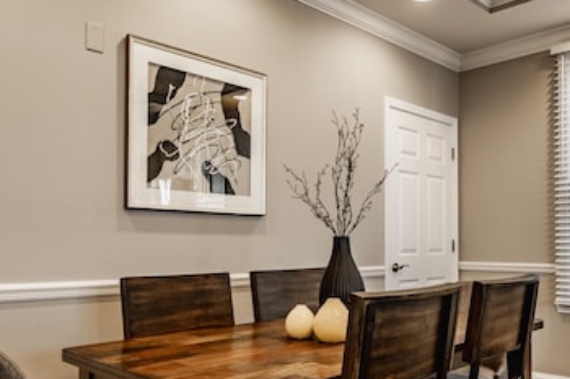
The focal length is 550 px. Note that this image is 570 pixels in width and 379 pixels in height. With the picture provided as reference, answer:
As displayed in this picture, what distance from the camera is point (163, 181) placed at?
269 cm

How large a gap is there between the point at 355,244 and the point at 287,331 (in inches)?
68.6

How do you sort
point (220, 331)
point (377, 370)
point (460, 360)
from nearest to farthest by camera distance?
point (377, 370) → point (460, 360) → point (220, 331)

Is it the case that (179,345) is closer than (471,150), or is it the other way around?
(179,345)

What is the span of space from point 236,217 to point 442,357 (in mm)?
1672

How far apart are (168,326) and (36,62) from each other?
46.5 inches

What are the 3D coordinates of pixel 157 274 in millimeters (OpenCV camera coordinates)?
(-594, 407, 2644)

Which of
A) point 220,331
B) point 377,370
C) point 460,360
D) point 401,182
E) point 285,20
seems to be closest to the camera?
point 377,370

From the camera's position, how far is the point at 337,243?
2.16 metres

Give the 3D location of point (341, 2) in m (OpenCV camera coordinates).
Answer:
(0.37, -1.18, 3.61)

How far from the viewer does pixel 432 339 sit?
148 cm

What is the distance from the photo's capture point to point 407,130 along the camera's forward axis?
4084 millimetres

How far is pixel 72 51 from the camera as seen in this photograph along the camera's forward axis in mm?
2489

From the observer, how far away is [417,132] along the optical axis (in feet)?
13.6

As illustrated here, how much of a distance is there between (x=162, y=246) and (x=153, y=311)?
56cm

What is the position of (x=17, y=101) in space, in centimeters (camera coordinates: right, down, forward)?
(-103, -33, 233)

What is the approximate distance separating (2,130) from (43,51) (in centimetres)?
37

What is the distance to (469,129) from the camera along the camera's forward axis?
4.46 meters

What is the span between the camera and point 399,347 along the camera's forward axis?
1383mm

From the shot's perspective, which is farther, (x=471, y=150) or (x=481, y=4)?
(x=471, y=150)

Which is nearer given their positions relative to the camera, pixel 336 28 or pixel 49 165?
pixel 49 165

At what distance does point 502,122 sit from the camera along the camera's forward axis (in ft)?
13.9

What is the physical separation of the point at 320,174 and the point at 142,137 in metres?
1.19
